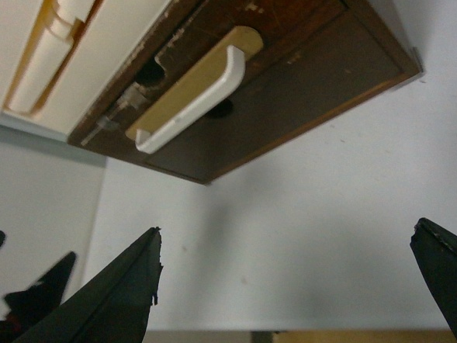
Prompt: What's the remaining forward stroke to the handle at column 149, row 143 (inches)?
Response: 8.2 inches.

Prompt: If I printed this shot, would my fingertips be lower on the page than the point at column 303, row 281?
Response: No.

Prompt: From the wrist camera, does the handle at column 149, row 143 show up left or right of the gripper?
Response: Left.

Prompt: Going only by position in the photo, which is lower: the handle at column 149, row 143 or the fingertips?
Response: The fingertips.

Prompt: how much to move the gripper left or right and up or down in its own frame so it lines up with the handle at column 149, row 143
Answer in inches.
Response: Left: 4.4 inches, then down: 2.9 inches.

